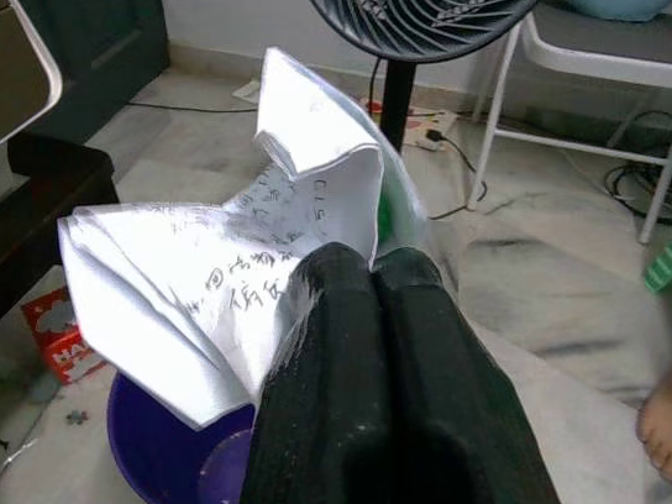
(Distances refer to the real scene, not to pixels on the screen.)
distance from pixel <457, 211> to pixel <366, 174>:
108 centimetres
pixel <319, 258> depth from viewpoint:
9 centimetres
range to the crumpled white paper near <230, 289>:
11 centimetres
